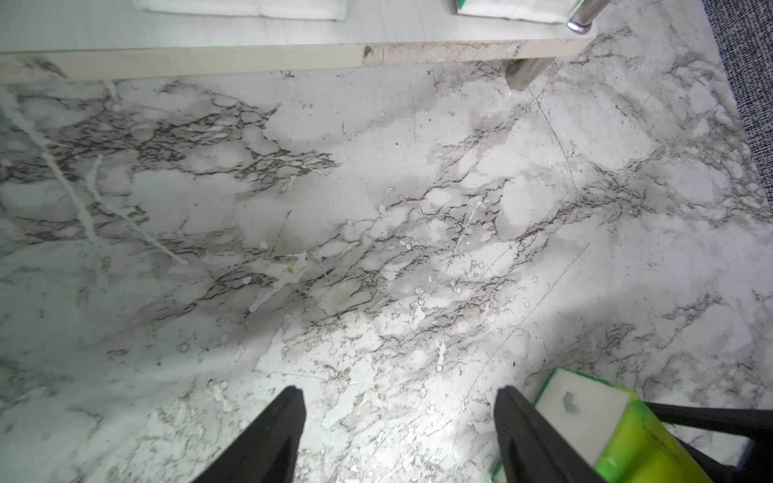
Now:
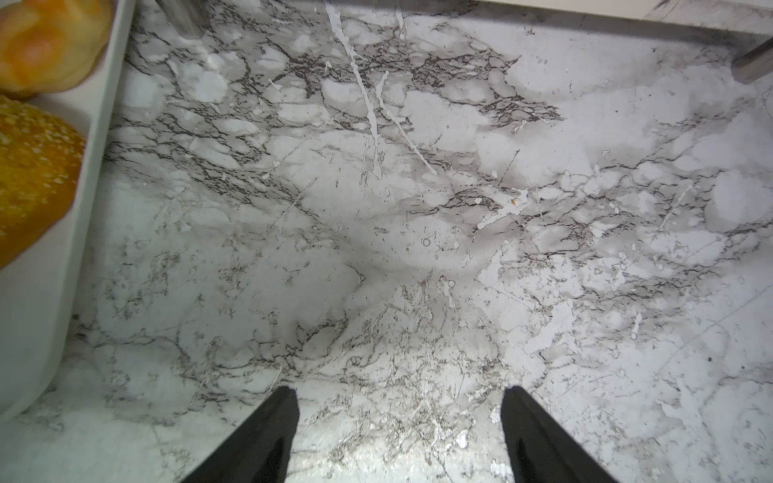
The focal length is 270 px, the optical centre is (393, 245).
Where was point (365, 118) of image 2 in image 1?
[74, 221]
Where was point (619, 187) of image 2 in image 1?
[408, 222]
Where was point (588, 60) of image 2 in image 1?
[360, 95]
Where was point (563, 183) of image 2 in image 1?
[347, 233]
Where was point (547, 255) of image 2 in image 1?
[337, 316]
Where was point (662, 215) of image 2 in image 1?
[455, 239]
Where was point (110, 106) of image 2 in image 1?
out of view
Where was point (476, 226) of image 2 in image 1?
[248, 310]
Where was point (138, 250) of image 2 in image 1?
out of view
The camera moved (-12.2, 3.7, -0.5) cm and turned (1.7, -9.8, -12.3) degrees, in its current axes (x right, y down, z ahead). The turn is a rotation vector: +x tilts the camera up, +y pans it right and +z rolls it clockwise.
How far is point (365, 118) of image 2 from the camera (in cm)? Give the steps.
In image 1: (74, 221)
Lens distortion: small, but non-square pixels can throw off triangulation
Depth ≈ 18.1 cm
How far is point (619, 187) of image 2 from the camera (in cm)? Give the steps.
In image 1: (408, 222)
Lens distortion: small
Without the rotation = (408, 222) rotated by (-1.7, 9.8, 12.3) degrees = (459, 238)
Disparity in x = 459 - 619 = -160 px
Pixels from centre = 459 - 393 = 66 px
Depth = (focal length × move right - pixels from centre × move ahead) / disparity = (270 × (-12.2) - 66 × (-0.5)) / (-160) = (-3294 - (-33)) / (-160) = -3261 / (-160) = 20.4 cm
